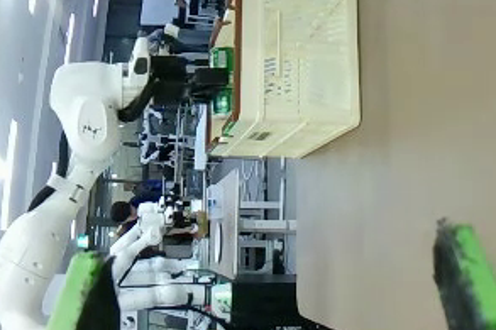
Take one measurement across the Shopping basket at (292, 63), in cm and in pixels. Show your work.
True span: about 19.5 cm
Edge pixels: (239, 64), (359, 76)
Apparent span = sqrt((359 - 239)^2 + (76 - 64)^2) = 121 px
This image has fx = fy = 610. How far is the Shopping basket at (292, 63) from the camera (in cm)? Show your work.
Distance = focal length * true span / apparent span = 610 * 19.5 / 121 = 98.3 cm
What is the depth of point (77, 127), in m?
0.995
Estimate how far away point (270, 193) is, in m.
5.307
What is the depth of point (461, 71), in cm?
66.9
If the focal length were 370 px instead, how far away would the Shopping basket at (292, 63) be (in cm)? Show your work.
Distance = focal length * true span / apparent span = 370 * 19.5 / 121 = 59.6 cm
